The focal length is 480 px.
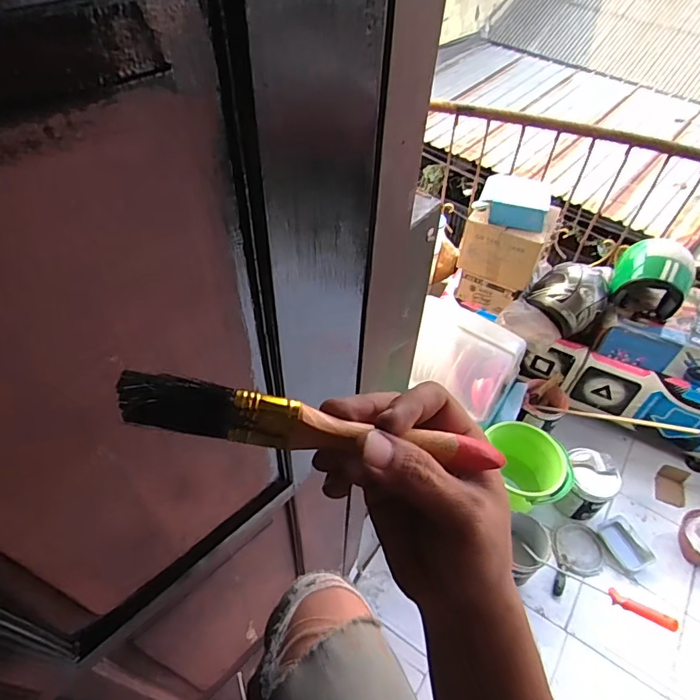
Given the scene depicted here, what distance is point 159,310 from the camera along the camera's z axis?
31.0 centimetres

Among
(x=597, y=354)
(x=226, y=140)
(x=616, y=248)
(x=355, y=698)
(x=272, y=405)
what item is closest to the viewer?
(x=272, y=405)

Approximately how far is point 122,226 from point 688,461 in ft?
7.06

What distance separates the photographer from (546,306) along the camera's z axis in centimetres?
174.3

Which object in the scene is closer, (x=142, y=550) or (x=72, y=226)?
(x=72, y=226)

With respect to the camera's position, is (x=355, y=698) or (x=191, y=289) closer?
(x=191, y=289)

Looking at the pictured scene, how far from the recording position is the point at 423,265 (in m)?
1.01

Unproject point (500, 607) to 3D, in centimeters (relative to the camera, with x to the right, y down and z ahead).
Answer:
(7.1, 12.2, 22.8)

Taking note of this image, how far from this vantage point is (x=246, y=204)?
0.31 meters

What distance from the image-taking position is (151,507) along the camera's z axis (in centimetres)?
42.0

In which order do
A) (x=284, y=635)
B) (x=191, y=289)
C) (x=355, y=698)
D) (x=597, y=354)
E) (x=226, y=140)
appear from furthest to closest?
(x=597, y=354), (x=284, y=635), (x=355, y=698), (x=191, y=289), (x=226, y=140)

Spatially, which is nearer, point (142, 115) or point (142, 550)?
point (142, 115)

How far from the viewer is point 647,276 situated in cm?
159.3

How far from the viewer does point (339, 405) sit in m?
0.22

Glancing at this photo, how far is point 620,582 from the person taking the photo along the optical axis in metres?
1.58

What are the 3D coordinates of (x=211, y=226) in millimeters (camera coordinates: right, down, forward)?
(-88, -79, 306)

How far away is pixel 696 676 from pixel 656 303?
3.798ft

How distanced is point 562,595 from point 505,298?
1.02m

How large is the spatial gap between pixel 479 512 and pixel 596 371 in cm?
179.5

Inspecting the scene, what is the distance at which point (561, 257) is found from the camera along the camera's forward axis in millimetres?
2185

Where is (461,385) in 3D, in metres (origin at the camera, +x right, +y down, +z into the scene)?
(0.387, 0.122, 1.669)

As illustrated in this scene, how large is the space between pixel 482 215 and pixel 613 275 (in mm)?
560

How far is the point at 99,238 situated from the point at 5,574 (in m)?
0.27
